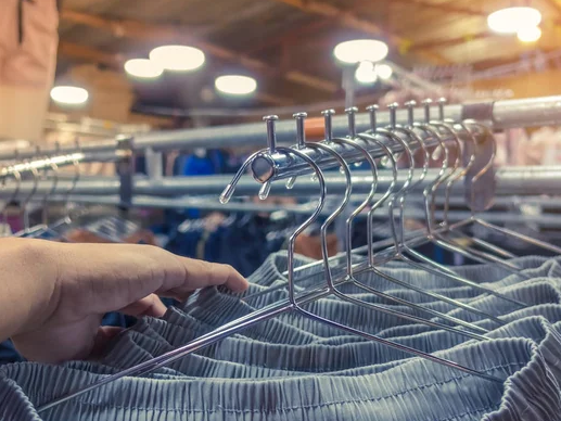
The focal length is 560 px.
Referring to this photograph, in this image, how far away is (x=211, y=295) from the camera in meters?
0.49

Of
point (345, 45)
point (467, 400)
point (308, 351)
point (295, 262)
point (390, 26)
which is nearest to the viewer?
point (467, 400)

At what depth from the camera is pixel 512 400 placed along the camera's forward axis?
350 mm

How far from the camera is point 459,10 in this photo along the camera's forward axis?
382 cm

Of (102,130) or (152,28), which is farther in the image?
(152,28)

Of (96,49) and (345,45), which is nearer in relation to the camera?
(345,45)

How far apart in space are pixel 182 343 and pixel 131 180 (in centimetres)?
59

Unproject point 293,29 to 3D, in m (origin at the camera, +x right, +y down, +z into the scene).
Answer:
(0.11, -1.49, 4.63)

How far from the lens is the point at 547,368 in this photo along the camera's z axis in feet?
1.23

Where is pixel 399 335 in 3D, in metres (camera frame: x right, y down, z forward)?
(0.11, 0.11, 0.50)

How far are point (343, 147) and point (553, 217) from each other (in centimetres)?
94

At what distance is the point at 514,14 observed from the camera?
8.38 feet

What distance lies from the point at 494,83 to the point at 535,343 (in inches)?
148

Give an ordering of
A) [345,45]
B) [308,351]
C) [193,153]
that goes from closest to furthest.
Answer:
[308,351] < [193,153] < [345,45]

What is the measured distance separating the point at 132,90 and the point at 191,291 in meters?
4.39

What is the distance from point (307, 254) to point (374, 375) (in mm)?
956

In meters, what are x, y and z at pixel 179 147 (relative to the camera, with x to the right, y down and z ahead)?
(-0.15, -0.10, 0.86)

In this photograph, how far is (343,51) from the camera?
349 cm

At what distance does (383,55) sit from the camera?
3.63 metres

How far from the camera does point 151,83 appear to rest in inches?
185

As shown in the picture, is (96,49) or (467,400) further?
(96,49)

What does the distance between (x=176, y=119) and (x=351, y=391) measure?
4919mm

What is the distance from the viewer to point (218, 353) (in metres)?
0.47
